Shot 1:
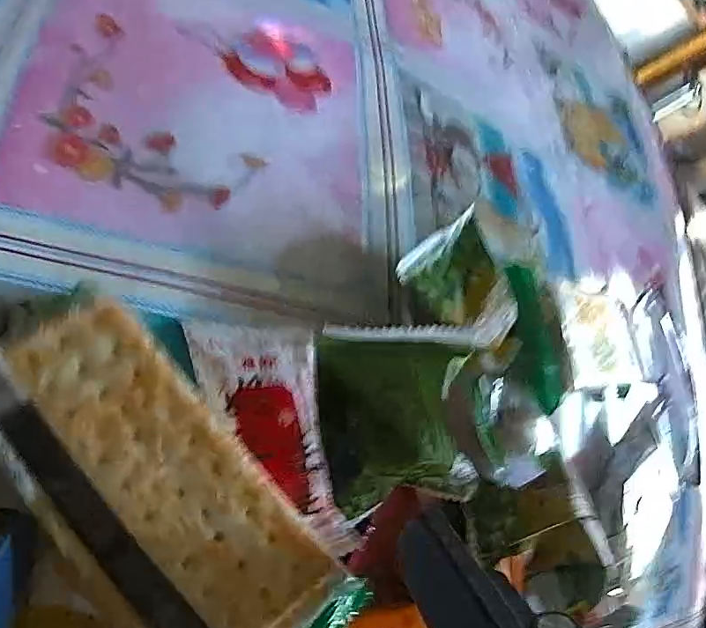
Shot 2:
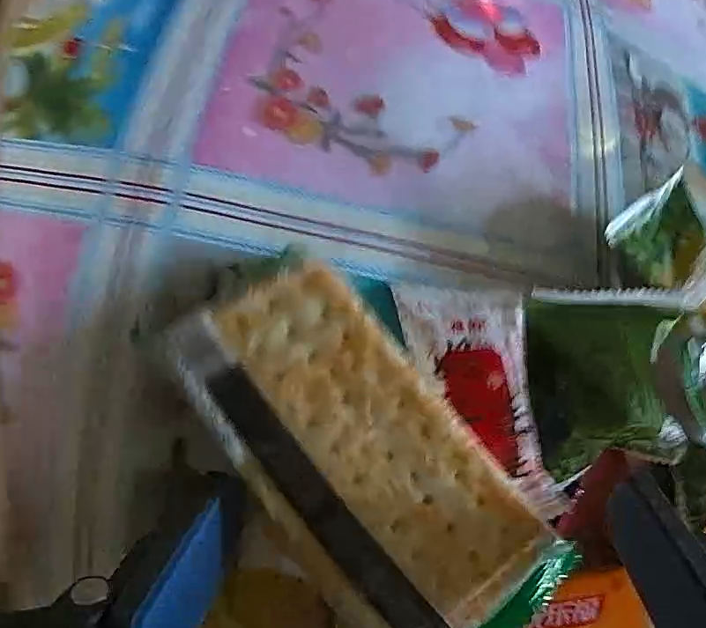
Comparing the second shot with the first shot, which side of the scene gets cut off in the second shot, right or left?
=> right
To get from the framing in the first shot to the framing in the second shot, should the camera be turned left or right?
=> left
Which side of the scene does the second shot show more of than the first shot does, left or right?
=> left
